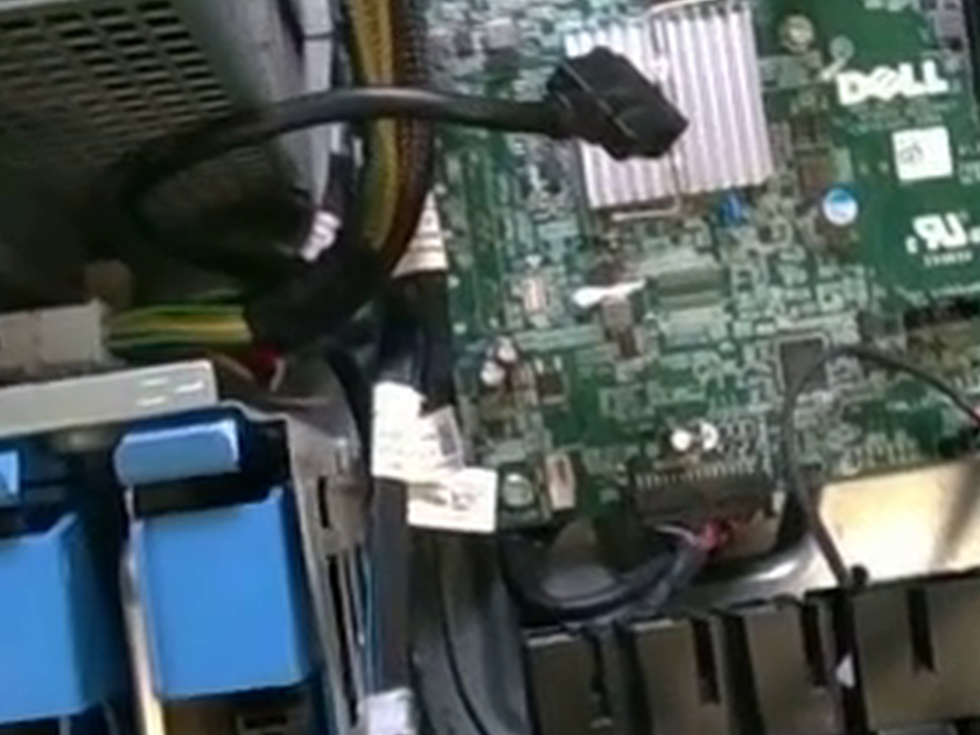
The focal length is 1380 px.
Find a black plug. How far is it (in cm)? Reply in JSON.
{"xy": [614, 110], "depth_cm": 26.0}
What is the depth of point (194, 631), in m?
0.198
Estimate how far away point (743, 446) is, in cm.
33.5
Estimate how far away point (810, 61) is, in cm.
33.3
